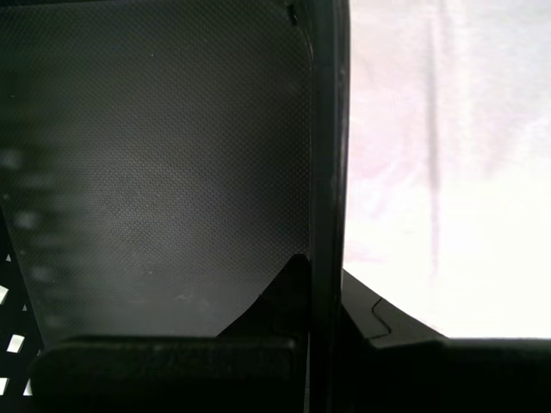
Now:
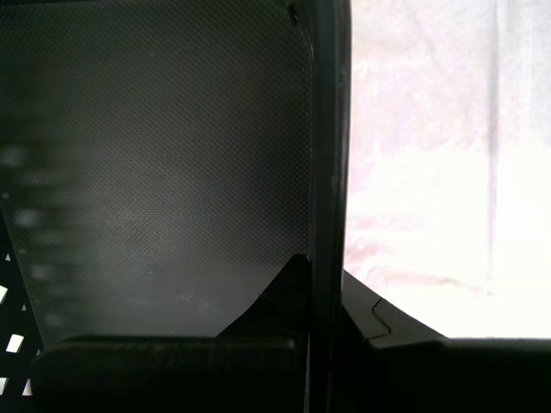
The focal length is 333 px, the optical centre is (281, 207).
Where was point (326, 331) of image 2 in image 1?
on the gripper
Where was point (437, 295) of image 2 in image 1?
hidden
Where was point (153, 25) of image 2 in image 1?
moved
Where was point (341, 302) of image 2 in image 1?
on the gripper
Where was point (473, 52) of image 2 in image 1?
[410, 74]
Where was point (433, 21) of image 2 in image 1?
[369, 41]
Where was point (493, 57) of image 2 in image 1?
[431, 78]
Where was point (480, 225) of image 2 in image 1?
[424, 255]
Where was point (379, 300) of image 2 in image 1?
on the gripper
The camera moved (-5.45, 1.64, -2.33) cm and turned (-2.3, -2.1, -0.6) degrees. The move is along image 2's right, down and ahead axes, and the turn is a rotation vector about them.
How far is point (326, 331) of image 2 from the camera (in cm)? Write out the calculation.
Match in image 1: it moves with the camera, so can't triangulate
Depth by eye ≈ 7.5 cm
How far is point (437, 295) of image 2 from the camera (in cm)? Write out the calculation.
Match in image 1: hidden, so can't triangulate
Depth by eye ≈ 34.2 cm
